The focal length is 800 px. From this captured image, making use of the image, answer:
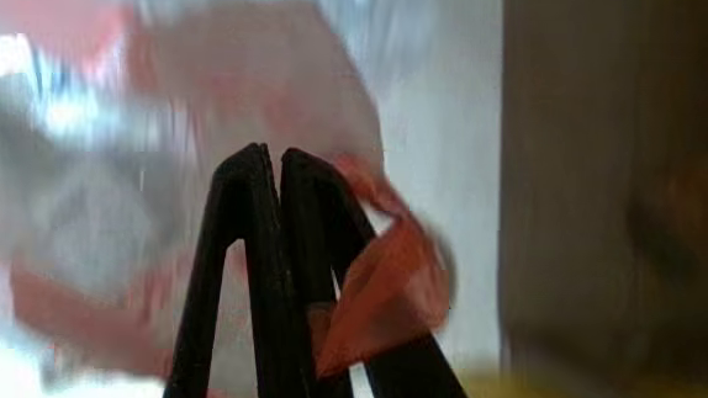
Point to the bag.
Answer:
(64, 176)

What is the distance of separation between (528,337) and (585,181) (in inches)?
4.30

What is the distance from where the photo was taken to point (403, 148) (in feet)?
1.733

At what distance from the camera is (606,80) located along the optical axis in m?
0.555

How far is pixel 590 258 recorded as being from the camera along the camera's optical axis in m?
0.558

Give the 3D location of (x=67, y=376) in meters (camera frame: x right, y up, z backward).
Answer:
(-0.185, -0.115, -0.487)

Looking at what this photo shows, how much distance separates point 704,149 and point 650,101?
47 mm

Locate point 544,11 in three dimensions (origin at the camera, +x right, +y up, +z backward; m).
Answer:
(0.120, 0.122, -0.544)

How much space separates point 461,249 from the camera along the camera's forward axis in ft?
1.792

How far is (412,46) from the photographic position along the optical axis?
526 mm

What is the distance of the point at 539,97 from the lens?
0.546 meters

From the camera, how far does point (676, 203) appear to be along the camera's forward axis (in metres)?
0.561

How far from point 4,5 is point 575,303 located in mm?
411

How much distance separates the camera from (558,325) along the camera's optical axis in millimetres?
554

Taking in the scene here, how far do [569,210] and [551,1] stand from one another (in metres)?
0.137
